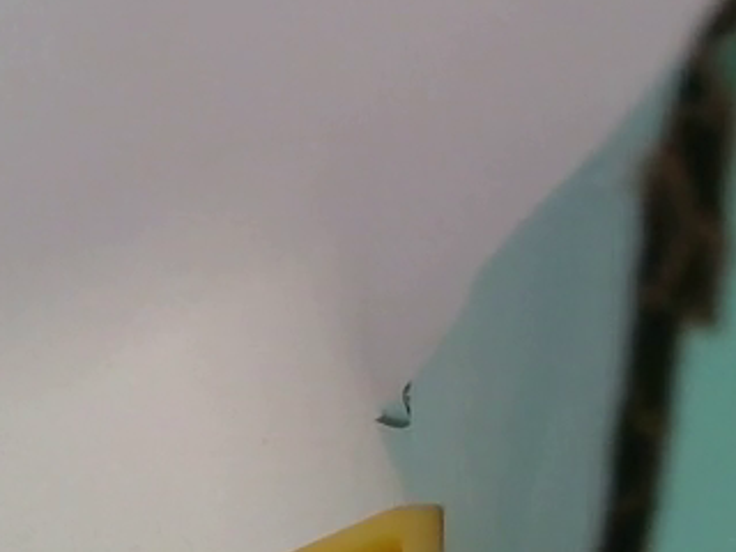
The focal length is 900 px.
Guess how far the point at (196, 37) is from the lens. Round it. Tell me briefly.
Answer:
From the lens, the point at (196, 37) is about 23 centimetres away.
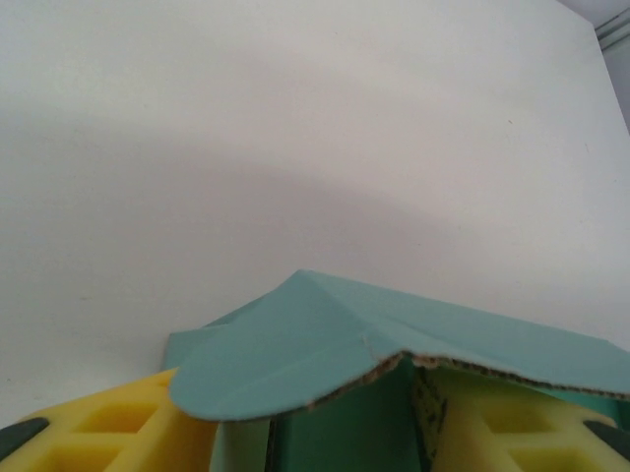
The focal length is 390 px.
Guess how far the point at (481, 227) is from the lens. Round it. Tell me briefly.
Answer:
From the lens, the point at (481, 227) is about 30 centimetres away.
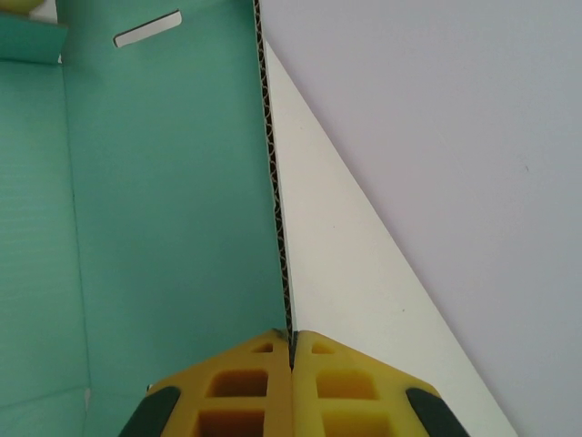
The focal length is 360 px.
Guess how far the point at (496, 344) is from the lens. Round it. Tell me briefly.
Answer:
From the lens, the point at (496, 344) is about 46 centimetres away.
